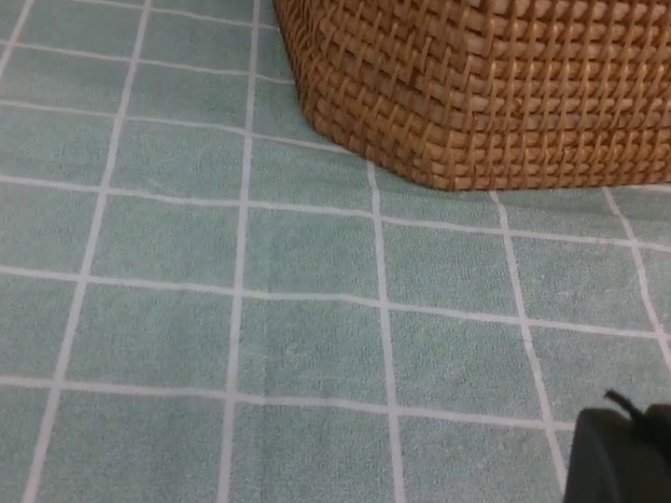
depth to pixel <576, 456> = 11.4 centimeters
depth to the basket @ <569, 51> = 28.2 centimeters
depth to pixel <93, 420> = 22.2 centimeters
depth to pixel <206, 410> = 23.1 centimeters
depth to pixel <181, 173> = 29.7 centimeters
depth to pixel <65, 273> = 25.5 centimeters
